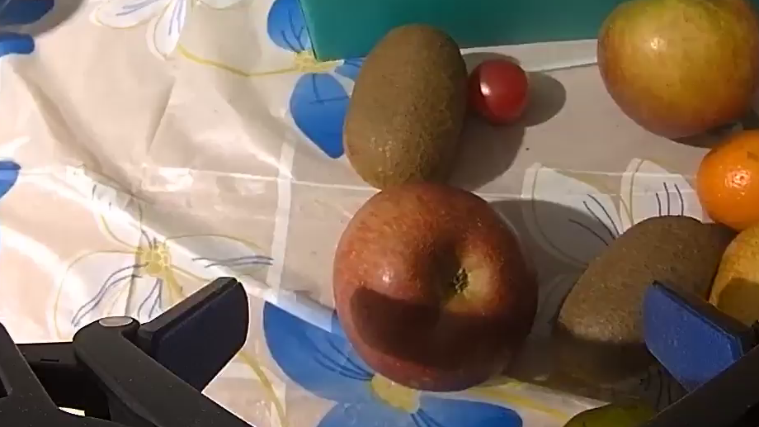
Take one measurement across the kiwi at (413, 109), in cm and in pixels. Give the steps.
Actual span ≈ 4.5 cm
Edges: (350, 93), (465, 122)
Span in the image = sqrt((465 - 350)^2 + (122 - 93)^2) = 119 px
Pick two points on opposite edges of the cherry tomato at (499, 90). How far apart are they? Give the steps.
Actual span ≈ 2.8 cm
Edges: (499, 57), (499, 125)
Span in the image = 125 - 57 = 68 px
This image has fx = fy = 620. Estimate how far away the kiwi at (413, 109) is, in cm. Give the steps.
Depth = focal length * actual span / span in the image = 620 * 4.5 / 119 = 23.4 cm
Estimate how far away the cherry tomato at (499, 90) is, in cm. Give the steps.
Depth = focal length * actual span / span in the image = 620 * 2.8 / 68 = 25.5 cm
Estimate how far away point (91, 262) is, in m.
0.232
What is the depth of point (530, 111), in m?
0.266
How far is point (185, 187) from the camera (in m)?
0.250
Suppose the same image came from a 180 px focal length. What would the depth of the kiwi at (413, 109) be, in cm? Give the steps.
Depth = focal length * actual span / span in the image = 180 * 4.5 / 119 = 6.8 cm
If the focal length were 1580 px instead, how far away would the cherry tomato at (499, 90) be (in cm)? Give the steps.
Depth = focal length * actual span / span in the image = 1580 * 2.8 / 68 = 65.1 cm
